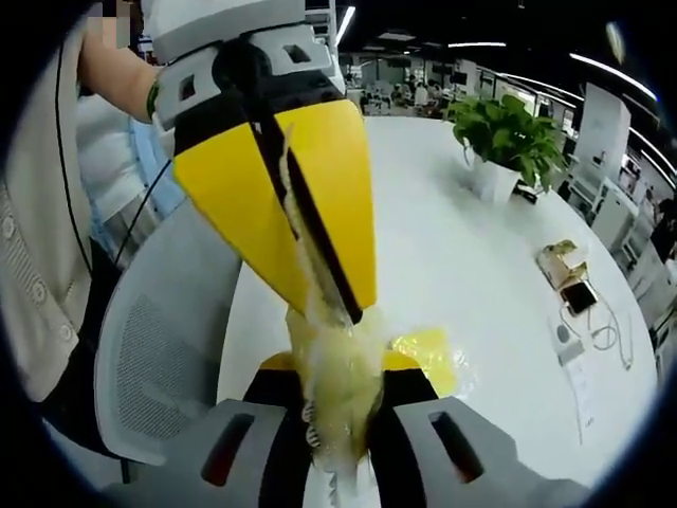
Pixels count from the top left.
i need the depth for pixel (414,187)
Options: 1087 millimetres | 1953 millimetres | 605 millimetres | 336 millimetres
605 millimetres
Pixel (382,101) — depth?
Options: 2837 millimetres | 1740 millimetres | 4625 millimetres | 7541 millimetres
4625 millimetres
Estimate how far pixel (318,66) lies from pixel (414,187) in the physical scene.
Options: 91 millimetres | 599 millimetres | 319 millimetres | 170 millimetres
599 millimetres
